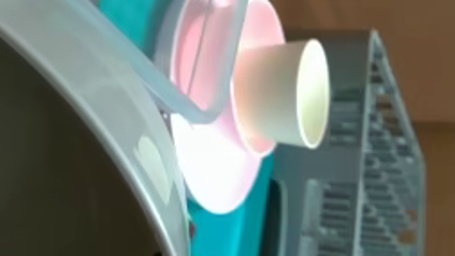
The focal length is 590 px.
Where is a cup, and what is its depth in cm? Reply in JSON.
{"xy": [281, 83], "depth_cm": 39.0}
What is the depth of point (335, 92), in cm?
58.4
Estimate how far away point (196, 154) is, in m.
0.429
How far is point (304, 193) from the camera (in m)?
0.551
